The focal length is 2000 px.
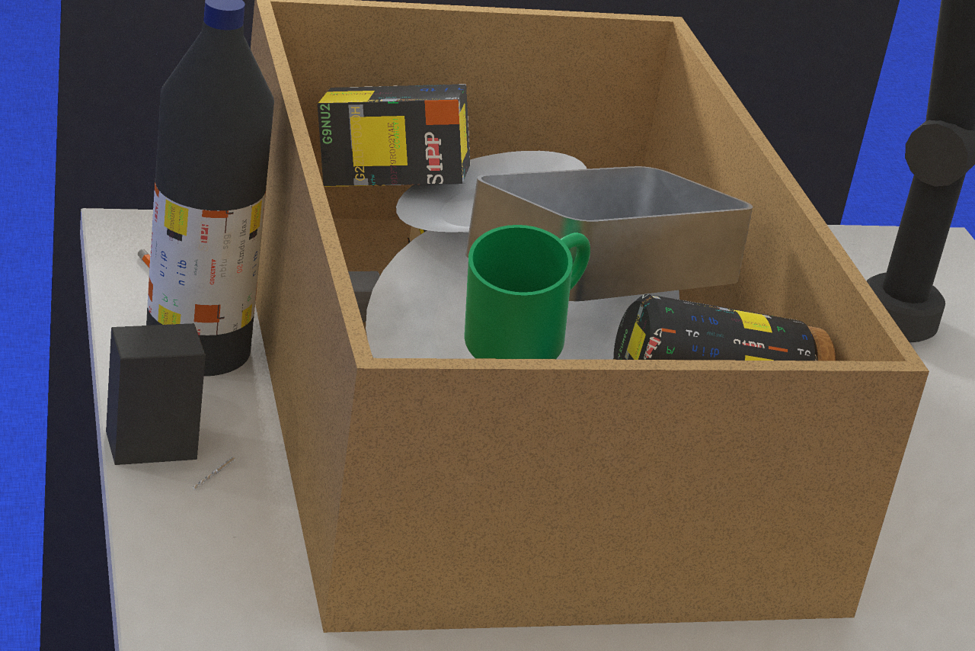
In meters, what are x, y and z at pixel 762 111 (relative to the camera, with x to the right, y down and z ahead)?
(0.315, -0.245, 2.291)

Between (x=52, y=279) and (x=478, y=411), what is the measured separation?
40.27 inches

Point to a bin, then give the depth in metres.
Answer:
(628,241), 1.511 metres

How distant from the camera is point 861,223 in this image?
397.9 centimetres

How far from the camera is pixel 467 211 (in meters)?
1.735

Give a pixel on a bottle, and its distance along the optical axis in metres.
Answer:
[211,190], 1.550 metres

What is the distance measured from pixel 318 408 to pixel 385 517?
0.371ft

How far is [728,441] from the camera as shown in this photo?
4.504ft

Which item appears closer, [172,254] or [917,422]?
[172,254]

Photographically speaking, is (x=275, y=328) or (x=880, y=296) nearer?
(x=275, y=328)

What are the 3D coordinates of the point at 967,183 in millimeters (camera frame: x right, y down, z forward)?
(1011, -299, 4211)

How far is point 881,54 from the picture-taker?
228.3cm

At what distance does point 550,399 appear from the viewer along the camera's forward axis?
1322 mm

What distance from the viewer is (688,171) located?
181.2cm

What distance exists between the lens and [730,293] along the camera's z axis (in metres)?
1.708

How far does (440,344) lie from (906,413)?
426mm

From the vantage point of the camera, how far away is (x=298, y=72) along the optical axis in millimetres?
1805

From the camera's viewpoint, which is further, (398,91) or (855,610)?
(398,91)

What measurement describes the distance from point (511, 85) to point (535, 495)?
59.9 centimetres
